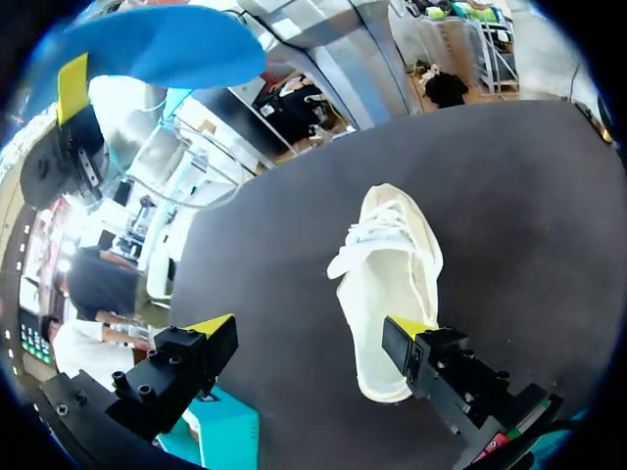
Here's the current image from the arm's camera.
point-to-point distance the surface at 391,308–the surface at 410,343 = 155 mm
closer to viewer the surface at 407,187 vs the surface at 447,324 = The surface at 447,324
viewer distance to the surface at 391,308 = 214 mm
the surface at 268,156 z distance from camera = 2022 mm
